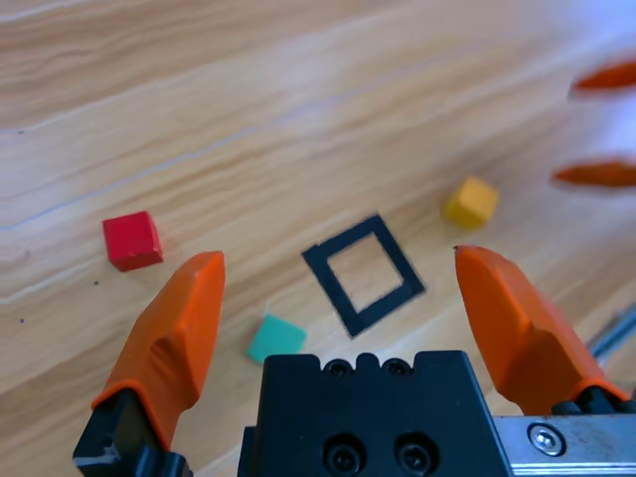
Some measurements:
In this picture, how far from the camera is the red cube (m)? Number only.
0.347
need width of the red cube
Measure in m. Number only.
0.044
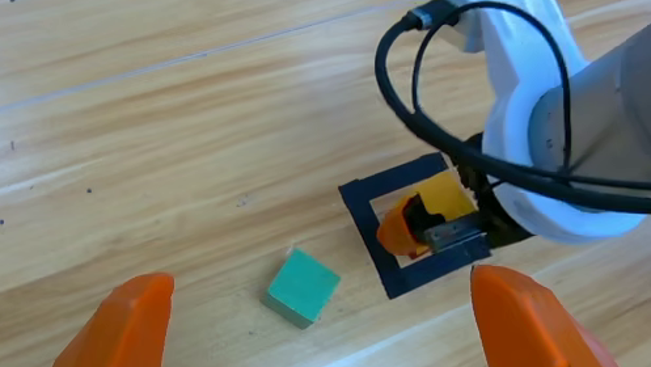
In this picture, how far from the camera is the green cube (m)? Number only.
0.364
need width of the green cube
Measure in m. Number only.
0.041
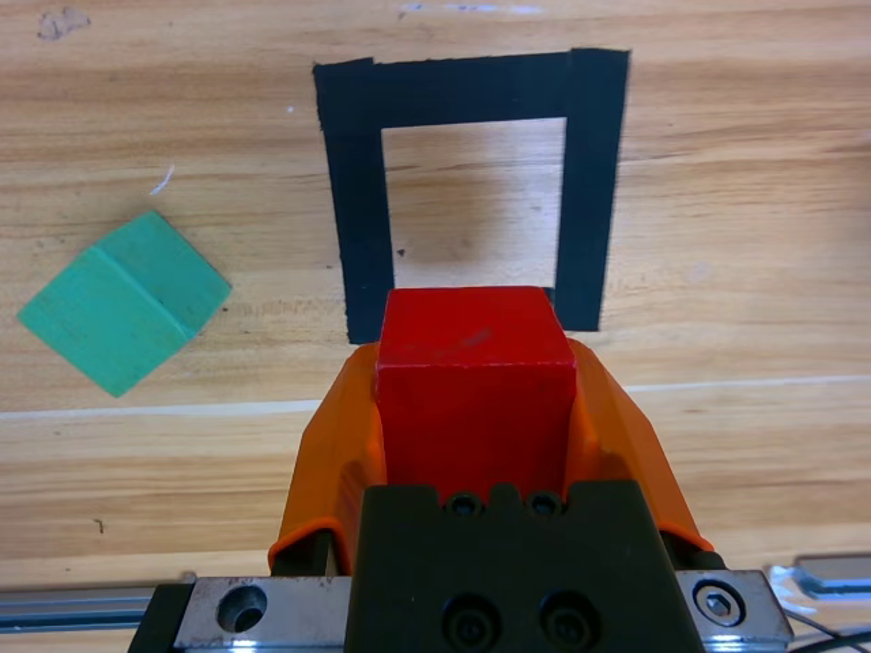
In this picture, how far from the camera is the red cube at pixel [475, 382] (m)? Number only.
0.107
